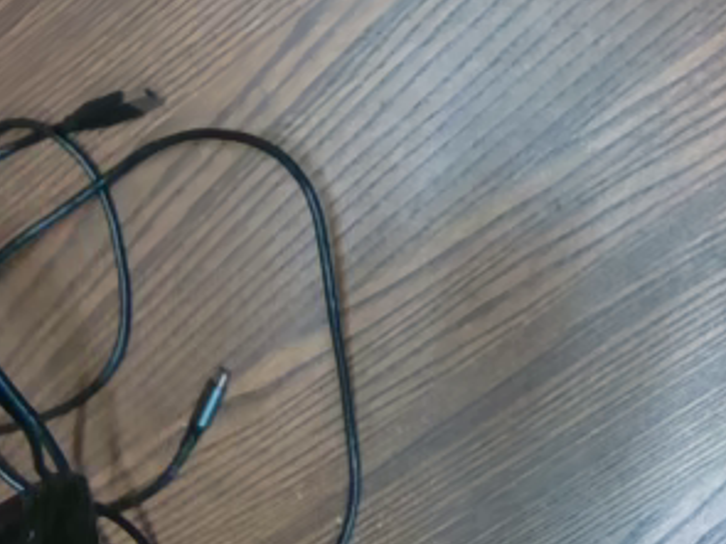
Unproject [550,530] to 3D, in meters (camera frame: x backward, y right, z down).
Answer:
(-0.374, 0.088, 0.121)

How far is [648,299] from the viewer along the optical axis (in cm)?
35.6

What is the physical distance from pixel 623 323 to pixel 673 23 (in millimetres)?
137

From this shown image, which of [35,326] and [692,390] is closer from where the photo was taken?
[692,390]

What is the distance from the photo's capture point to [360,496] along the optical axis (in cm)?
38.9

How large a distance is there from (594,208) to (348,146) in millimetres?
117

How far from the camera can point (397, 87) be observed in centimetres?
36.7

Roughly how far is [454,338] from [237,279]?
10.7 centimetres

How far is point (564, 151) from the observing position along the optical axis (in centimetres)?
35.6

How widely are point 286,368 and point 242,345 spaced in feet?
0.078

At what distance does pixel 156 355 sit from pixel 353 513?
121 millimetres

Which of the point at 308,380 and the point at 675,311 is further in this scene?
the point at 308,380

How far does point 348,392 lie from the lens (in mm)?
383

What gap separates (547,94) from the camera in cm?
35.5

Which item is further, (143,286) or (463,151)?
(143,286)

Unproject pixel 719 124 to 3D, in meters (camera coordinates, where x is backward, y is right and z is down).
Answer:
(-0.343, 0.160, -0.066)

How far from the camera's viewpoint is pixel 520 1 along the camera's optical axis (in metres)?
0.353

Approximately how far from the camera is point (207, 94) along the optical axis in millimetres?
383

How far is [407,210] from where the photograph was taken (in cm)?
37.1

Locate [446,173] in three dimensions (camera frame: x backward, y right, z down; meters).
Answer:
(-0.367, 0.039, -0.046)

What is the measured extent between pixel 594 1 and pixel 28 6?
10.59 inches
